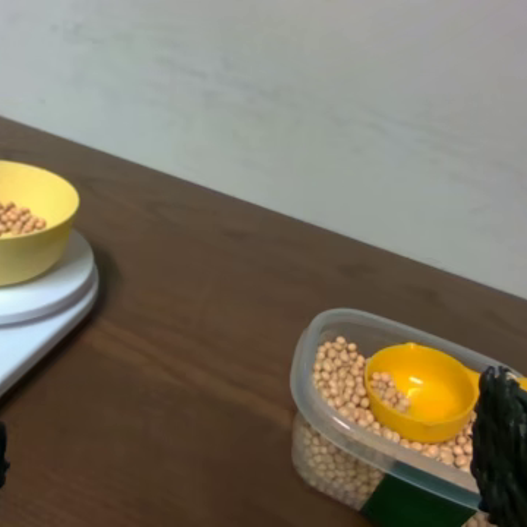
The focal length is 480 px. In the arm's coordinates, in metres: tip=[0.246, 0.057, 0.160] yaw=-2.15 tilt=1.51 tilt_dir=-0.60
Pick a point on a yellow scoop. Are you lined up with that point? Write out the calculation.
Yellow scoop: at (431, 391)
Going straight down, the gripper lands: below the picture
Gap right in the picture: about 0.161 m
Gap up in the picture: about 0.166 m
Picture right, in the arm's axes = (cos(yaw), sin(yaw)) = (cos(-2.15), sin(-2.15)) = (-0.547, -0.837)
Picture up, in the arm's axes = (-sin(yaw), cos(yaw)) = (0.837, -0.547)
Move = gap right * picture right + gap up * picture up = 0.161 * (-0.547, -0.837) + 0.166 * (0.837, -0.547) = (0.051, -0.226) m
New position = tip + move = (0.246, 0.057) + (0.051, -0.226) = (0.297, -0.169) m
Length of the move = sqrt(0.051^2 + (-0.226)^2) = 0.232 m
Lined up (within 0.02 m)? 0.232 >= 0.02, so no
